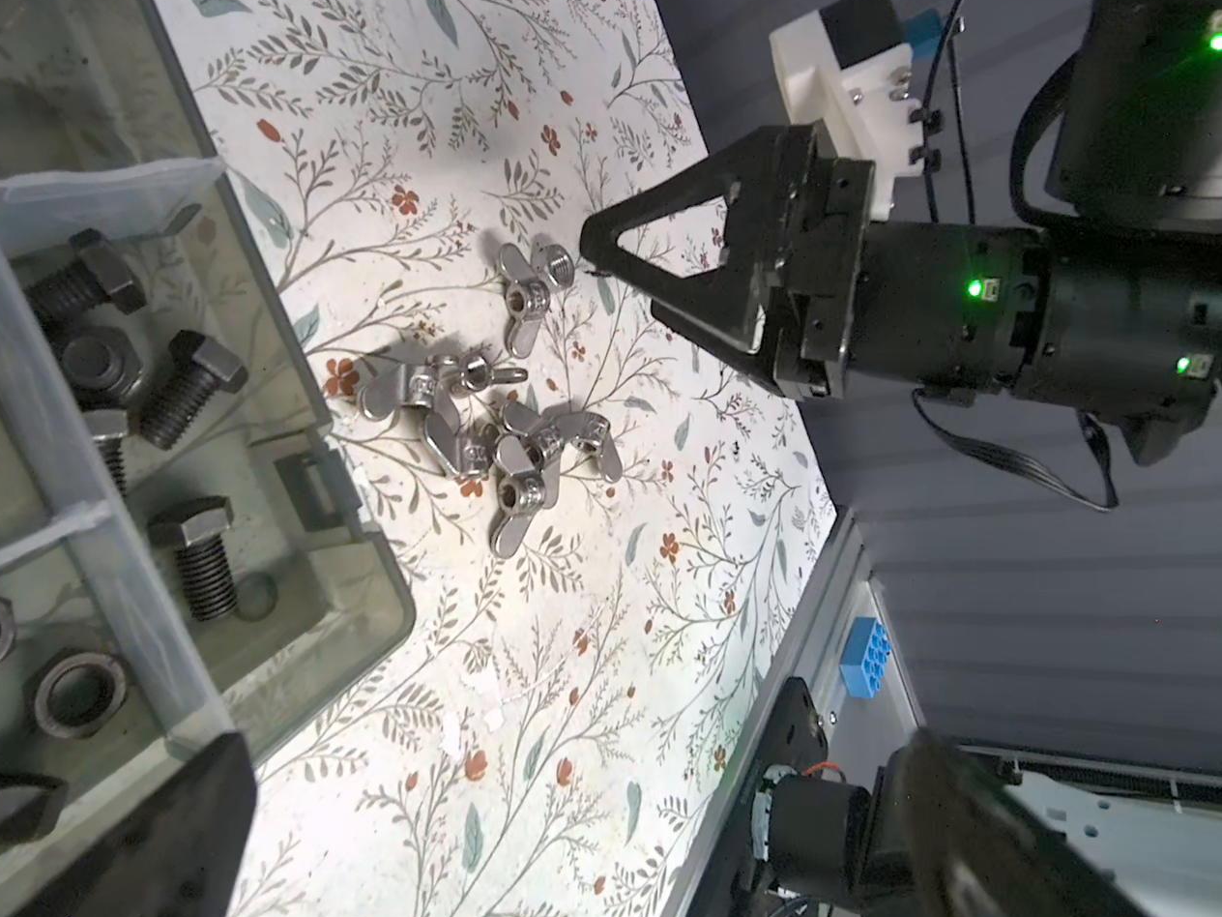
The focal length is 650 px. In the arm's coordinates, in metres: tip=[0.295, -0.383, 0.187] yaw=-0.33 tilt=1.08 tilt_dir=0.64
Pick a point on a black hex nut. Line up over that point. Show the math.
Black hex nut: at (5, 809)
Going straight down, the gripper lands at: (182, 713)
Offset right in the image: about -0.038 m
Offset up in the image: about -0.017 m
Image right, in the arm's axes = (cos(yaw), sin(yaw)) = (cos(-0.33), sin(-0.33)) = (0.946, -0.324)
Image up, in the arm's axes = (-sin(yaw), cos(yaw)) = (0.324, 0.946)
Move = offset right * image right + offset up * image up = -0.038 * (0.946, -0.324) + (-0.017) * (0.324, 0.946) = (-0.041, -0.004) m
New position = tip + move = (0.295, -0.383) + (-0.041, -0.004) = (0.254, -0.387) m
Length of the move = sqrt((-0.041)^2 + (-0.004)^2) = 0.041 m
Lined up before moving (within 0.02 m)? 0.041 >= 0.02, so no
